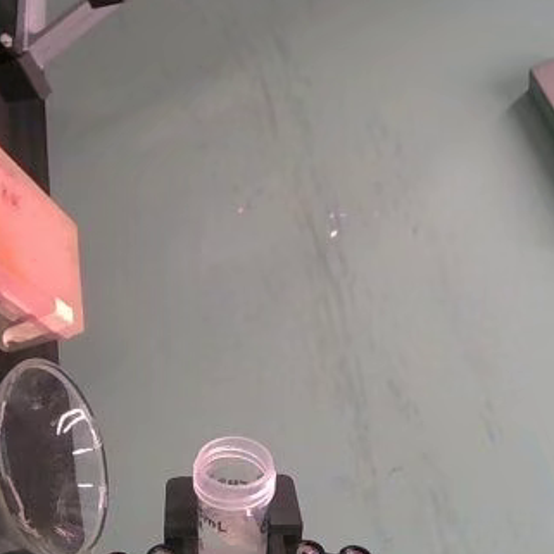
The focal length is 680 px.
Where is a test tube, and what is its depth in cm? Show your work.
Position in the image: (233, 466)
Endpoints: (201, 535), (266, 535)
Span in pixels = 266 - 201 = 65 px
True span ≈ 1.4 cm
Depth = focal length * true span / span in pixels = 680 * 1.4 / 65 = 14.6 cm
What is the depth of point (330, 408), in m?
0.764
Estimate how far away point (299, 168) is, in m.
0.910
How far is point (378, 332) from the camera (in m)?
0.781
